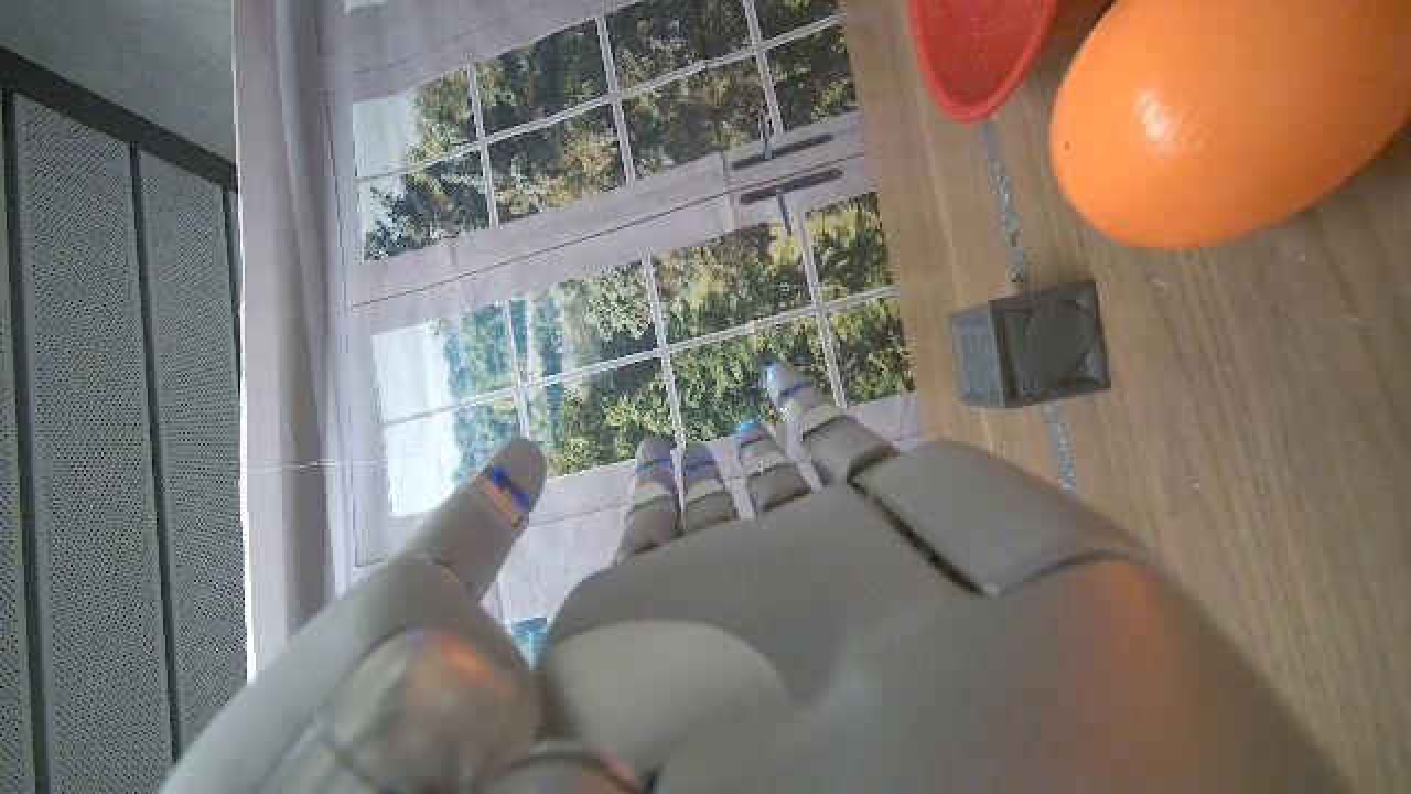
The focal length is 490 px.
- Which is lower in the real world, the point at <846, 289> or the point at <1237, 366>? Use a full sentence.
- The one that's lower is the point at <1237, 366>.
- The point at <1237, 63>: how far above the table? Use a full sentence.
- Measured up from the table, the point at <1237, 63> is at 5.8 cm.
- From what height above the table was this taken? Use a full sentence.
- The lens's height over the table is 18.2 cm.
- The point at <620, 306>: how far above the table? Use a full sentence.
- Measured up from the table, the point at <620, 306> is at 34.0 cm.
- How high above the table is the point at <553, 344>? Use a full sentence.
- The point at <553, 344> is 43.5 cm above the table.
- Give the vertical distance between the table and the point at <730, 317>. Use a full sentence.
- Relative to the table, the height of the point at <730, 317> is 20.0 cm.
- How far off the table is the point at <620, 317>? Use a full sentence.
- Relative to the table, the height of the point at <620, 317> is 34.1 cm.
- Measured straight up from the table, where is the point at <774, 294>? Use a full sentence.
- Measured up from the table, the point at <774, 294> is at 14.2 cm.
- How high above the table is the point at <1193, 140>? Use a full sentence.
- The point at <1193, 140> is 6.1 cm above the table.
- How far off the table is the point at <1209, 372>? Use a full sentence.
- Measured up from the table, the point at <1209, 372> is at 0.0 cm.
